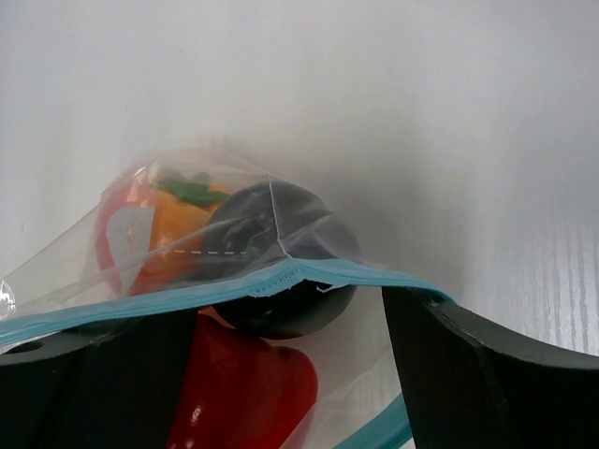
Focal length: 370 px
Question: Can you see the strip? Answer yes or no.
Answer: Yes.

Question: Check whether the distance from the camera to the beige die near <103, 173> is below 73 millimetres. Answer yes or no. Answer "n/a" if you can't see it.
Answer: n/a

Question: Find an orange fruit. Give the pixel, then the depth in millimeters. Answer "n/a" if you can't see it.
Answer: <179, 225>, 152 millimetres

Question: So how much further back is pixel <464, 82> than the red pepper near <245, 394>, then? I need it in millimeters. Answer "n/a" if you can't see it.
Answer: Pixel <464, 82> is farther by 47 millimetres.

